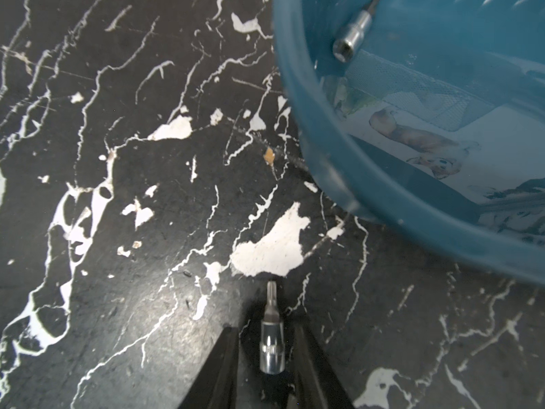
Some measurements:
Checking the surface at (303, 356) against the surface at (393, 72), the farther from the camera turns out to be the surface at (393, 72).
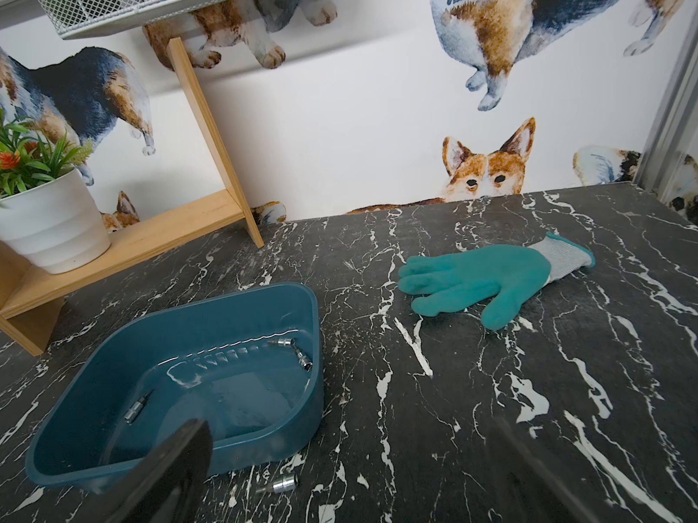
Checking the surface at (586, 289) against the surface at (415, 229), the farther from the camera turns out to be the surface at (415, 229).
